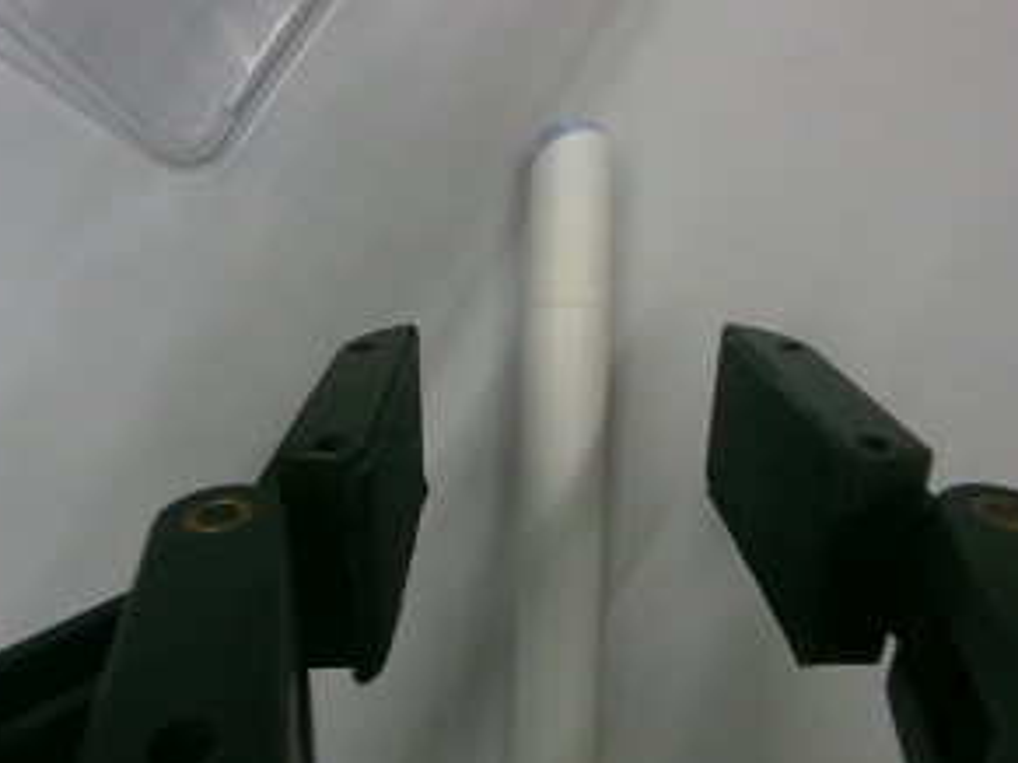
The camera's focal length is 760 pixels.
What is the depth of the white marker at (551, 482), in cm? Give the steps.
True size ≈ 1.2 cm
Edge pixels: (517, 481), (601, 484)
Size in pixels = √((601 - 517)² + (484 - 481)²) = 84 px
Depth = focal length · true size / size in pixels = 760 · 1.2 / 84 = 10.9 cm
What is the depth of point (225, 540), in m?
0.068
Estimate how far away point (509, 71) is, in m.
0.125
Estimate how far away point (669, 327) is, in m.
0.122
